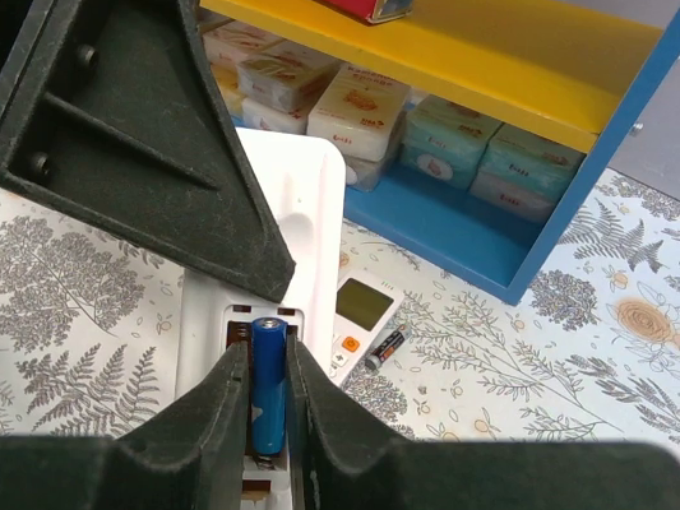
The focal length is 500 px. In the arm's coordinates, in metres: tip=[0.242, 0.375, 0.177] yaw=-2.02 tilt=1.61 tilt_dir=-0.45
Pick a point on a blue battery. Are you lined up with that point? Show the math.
Blue battery: at (267, 329)
Spot straight below the gripper: (267, 354)
Gap right in the image: about 0.000 m
Gap up in the image: about -0.001 m
Image right, in the arm's axes = (cos(yaw), sin(yaw)) = (cos(-2.02), sin(-2.02)) = (-0.434, -0.901)
Image up, in the arm's axes = (-sin(yaw), cos(yaw)) = (0.901, -0.434)
Move = gap right * image right + gap up * image up = 0.000 * (-0.434, -0.901) + (-0.001) * (0.901, -0.434) = (-0.001, 0.000) m
Goal = tip + move = (0.242, 0.375) + (-0.001, 0.000) = (0.241, 0.375) m
Length of the move = sqrt((-0.001)^2 + 0.000^2) = 0.001 m
Lined up (within 0.02 m)? 0.001 < 0.02, so yes
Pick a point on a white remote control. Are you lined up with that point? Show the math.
White remote control: at (369, 300)
Spot straight below the gripper: (267, 354)
Gap right in the image: about 0.074 m
Gap up in the image: about 0.143 m
Image right, in the arm's axes = (cos(yaw), sin(yaw)) = (cos(-2.02), sin(-2.02)) = (-0.434, -0.901)
Image up, in the arm's axes = (-sin(yaw), cos(yaw)) = (0.901, -0.434)
Move = gap right * image right + gap up * image up = 0.074 * (-0.434, -0.901) + 0.143 * (0.901, -0.434) = (0.097, -0.129) m
Goal = tip + move = (0.242, 0.375) + (0.097, -0.129) = (0.339, 0.246) m
Length of the move = sqrt(0.097^2 + (-0.129)^2) = 0.161 m
Lined up (within 0.02 m)? 0.161 >= 0.02, so no
